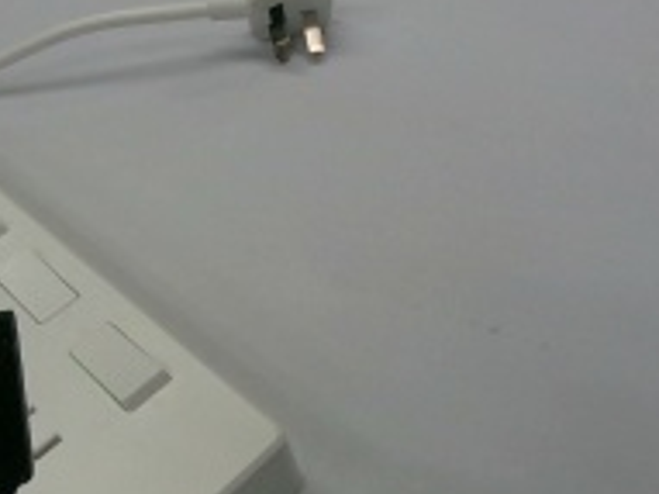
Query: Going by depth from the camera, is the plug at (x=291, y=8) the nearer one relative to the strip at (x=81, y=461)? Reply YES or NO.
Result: NO
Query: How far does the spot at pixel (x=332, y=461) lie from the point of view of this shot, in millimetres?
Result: 192 mm
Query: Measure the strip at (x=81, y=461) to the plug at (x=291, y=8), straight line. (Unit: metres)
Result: 0.215 m
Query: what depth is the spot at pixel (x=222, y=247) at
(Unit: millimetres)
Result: 252 mm
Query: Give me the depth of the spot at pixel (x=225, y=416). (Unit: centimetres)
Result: 17.7 cm
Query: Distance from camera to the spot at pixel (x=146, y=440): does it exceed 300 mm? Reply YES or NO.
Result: NO
